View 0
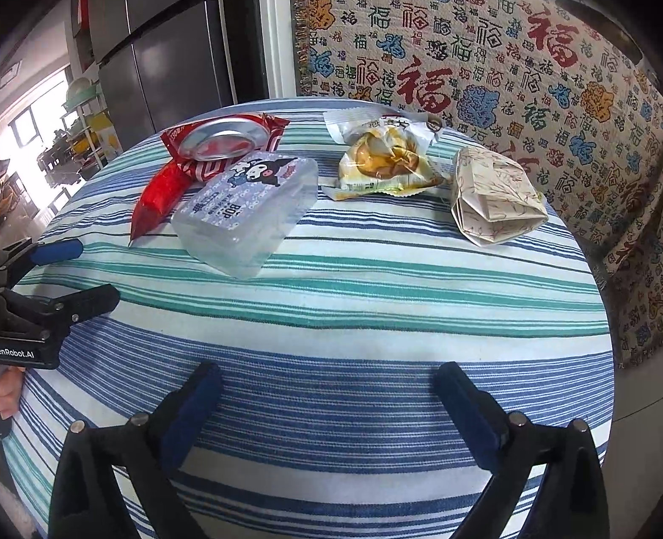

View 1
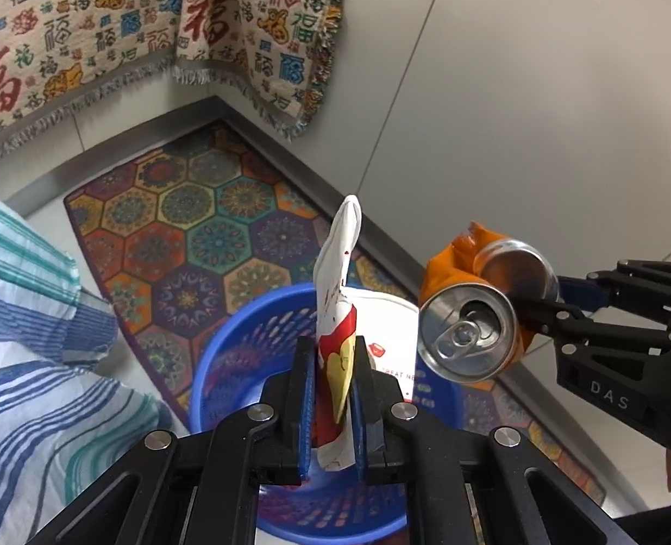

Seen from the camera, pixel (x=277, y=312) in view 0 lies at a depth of 5 inches.
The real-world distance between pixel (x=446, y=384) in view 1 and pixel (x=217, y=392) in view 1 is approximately 9 inches.
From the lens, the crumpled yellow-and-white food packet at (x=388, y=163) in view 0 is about 7 inches away.
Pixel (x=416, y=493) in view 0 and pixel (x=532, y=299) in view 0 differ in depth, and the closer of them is pixel (x=416, y=493) in view 0.
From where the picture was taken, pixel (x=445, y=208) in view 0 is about 7 inches away.
